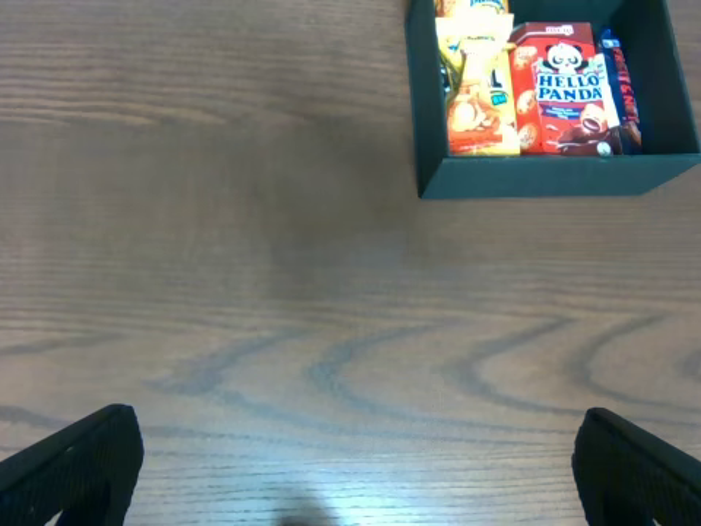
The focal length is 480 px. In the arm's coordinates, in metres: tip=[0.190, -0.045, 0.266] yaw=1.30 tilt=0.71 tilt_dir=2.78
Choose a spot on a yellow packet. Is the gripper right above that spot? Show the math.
Yellow packet: pixel (482, 107)
Where the gripper would land: (321, 396)
Gap right in the picture ~ 0.124 m
Gap up in the picture ~ 0.227 m
Picture right, in the arm's axes = (cos(yaw), sin(yaw)) = (cos(1.30), sin(1.30)) = (0.267, 0.964)
Picture up, in the arm's axes = (-sin(yaw), cos(yaw)) = (-0.964, 0.267)
Move = gap right * picture right + gap up * picture up = 0.124 * (0.267, 0.964) + 0.227 * (-0.964, 0.267) = (-0.186, 0.180) m
Target = tip + move = (0.190, -0.045) + (-0.186, 0.180) = (0.004, 0.135) m
Distance to move = sqrt((-0.186)**2 + 0.180**2) = 0.259 m
Lined up (within 0.02 m)? 0.259 >= 0.02, so no
